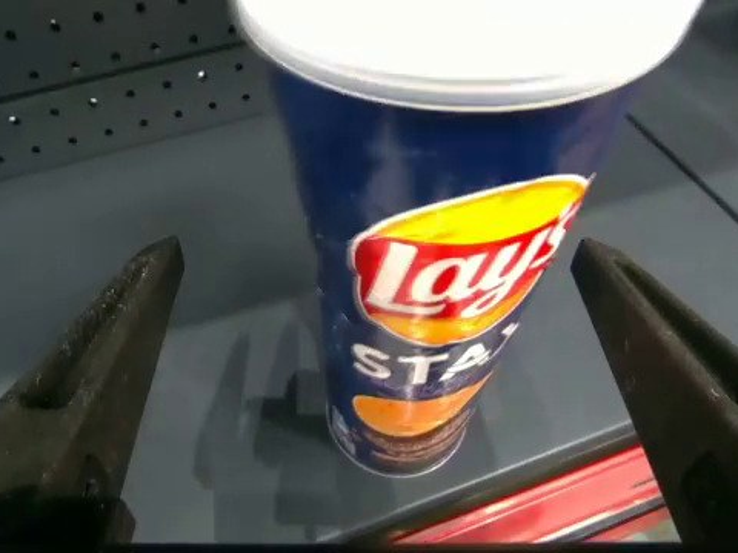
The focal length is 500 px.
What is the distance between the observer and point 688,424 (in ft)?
0.29

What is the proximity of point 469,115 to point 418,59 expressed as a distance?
0.037 ft

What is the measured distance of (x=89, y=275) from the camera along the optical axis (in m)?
0.28

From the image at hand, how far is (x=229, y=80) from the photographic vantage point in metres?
0.36

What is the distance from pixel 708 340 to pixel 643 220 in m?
0.27

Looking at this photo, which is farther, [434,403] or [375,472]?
[375,472]

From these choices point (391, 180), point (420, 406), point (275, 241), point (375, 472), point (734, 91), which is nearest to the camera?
point (391, 180)

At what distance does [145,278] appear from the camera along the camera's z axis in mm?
104

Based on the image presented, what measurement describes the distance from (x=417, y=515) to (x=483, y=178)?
179 millimetres

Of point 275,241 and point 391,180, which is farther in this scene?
point 275,241

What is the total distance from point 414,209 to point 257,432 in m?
0.17

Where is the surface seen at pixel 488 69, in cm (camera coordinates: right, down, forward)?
(1.7, -3.0, 7.4)

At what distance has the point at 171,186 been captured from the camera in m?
0.32

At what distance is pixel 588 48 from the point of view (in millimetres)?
74

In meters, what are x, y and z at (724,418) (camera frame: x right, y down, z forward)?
(0.054, 0.022, 0.079)

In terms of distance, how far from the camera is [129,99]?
332 mm

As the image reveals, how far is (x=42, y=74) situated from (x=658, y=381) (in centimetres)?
35.8

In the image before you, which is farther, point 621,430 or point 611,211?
point 611,211

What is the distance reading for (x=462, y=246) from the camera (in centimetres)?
10.1

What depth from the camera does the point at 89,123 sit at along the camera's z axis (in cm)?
33.1

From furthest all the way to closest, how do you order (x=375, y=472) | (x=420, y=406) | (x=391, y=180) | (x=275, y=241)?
(x=275, y=241) → (x=375, y=472) → (x=420, y=406) → (x=391, y=180)

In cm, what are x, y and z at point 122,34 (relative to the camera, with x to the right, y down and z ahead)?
(-15.5, -15.3, 30.9)

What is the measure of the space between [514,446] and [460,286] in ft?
0.52
